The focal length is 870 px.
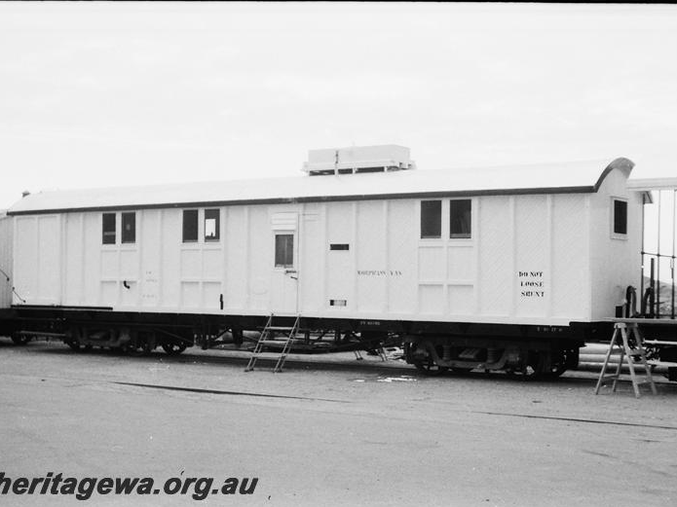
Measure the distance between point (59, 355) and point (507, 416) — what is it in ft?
41.1

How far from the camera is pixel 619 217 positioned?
15.7 m

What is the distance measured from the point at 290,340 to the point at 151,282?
398cm

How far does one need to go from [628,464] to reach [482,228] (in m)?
7.44

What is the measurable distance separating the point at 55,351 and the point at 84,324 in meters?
1.50

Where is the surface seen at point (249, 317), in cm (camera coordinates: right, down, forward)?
(-185, 134, 1818)

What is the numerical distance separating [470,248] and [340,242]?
8.93 ft

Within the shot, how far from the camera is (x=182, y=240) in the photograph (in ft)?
62.1

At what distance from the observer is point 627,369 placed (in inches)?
652

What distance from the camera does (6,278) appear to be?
922 inches

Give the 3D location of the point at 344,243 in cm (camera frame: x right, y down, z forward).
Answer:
(11, -19, 1699)

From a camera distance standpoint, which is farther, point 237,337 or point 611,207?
point 237,337

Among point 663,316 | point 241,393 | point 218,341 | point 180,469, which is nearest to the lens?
point 180,469

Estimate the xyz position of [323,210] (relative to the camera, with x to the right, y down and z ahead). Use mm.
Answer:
(-289, -846, 17232)

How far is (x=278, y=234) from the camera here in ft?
58.2

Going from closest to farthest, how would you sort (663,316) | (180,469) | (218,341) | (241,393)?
1. (180,469)
2. (241,393)
3. (663,316)
4. (218,341)

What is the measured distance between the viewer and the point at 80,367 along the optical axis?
1756cm

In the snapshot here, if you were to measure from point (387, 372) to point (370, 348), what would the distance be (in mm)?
787

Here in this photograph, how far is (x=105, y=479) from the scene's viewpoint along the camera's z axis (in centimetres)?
768

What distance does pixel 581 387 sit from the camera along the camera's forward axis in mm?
14538

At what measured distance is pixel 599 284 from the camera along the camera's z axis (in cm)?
1486

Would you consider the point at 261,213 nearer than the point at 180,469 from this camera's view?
No

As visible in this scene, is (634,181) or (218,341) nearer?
(634,181)
